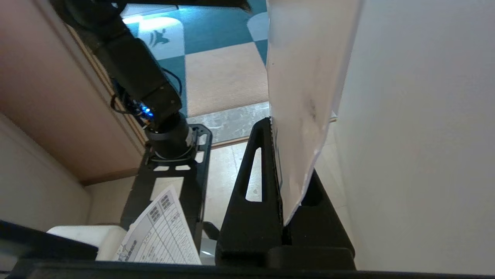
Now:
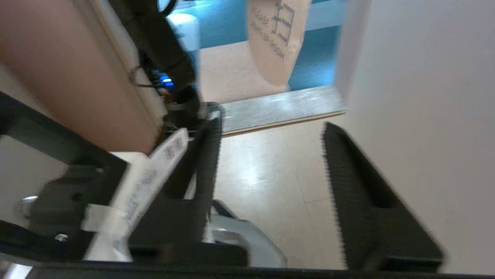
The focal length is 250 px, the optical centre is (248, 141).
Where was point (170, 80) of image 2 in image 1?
[149, 110]
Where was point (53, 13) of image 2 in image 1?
[18, 31]
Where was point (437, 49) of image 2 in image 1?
[439, 72]
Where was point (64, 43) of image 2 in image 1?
[34, 62]
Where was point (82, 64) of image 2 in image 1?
[56, 84]
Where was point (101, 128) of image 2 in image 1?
[81, 148]
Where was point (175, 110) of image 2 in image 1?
[158, 140]
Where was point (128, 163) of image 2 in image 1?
[95, 248]
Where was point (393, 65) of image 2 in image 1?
[388, 81]
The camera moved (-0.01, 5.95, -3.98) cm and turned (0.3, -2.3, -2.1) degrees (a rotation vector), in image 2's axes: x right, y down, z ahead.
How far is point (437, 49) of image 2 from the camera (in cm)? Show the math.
Same point in image 1: (439, 72)
Lens distortion: small
Without the rotation = (439, 72) rotated by (-0.3, 2.3, 2.1) degrees = (458, 79)
Parallax in y = 79 − 49 = 30 px
Pixels from centre = 79 − 141 = -62 px
Depth = (focal length × move down − pixels from centre × move ahead) / parallax = (250 × 5.95 − (-62) × (-3.98)) / 30 = (1487.5 − 246.76) / 30 = 1240.74 / 30 = 41.4 cm
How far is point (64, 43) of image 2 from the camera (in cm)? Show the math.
Same point in image 1: (34, 62)
Lens distortion: small
Without the rotation = (34, 62) rotated by (-0.3, 2.3, 2.1) degrees = (54, 59)
Parallax in y = 59 − 43 = 16 px
Pixels from centre = 59 − 141 = -82 px
Depth = (focal length × move down − pixels from centre × move ahead) / parallax = (250 × 5.95 − (-82) × (-3.98)) / 16 = (1487.5 − 326.36) / 16 = 1161.14 / 16 = 72.6 cm
